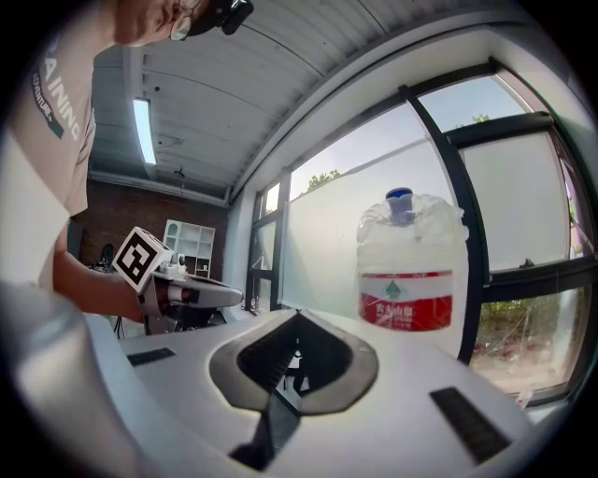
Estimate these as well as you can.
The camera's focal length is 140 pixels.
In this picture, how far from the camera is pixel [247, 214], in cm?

around 238.4 centimetres

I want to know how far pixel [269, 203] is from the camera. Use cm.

around 230.7 centimetres

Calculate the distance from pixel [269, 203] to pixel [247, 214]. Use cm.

around 46.2 centimetres

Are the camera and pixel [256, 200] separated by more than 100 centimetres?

yes

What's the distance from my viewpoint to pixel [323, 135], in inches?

around 52.7 inches

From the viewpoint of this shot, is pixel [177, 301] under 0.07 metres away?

no

